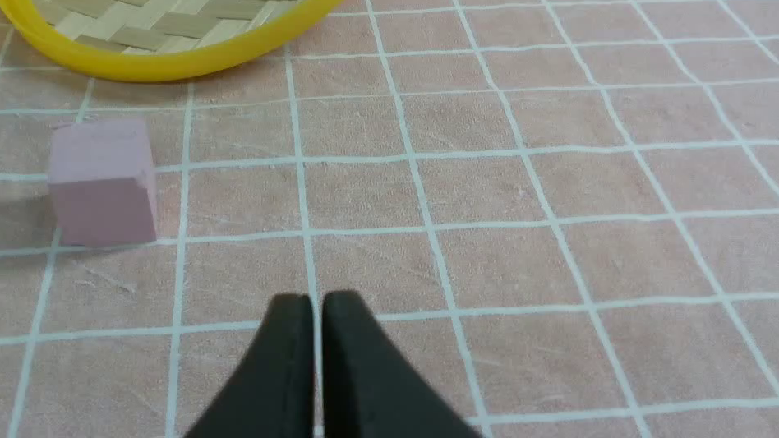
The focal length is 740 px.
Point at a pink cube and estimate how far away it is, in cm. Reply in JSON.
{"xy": [102, 172], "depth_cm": 26.5}
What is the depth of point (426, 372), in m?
0.243
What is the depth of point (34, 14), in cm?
39.5
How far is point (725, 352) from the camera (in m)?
0.248
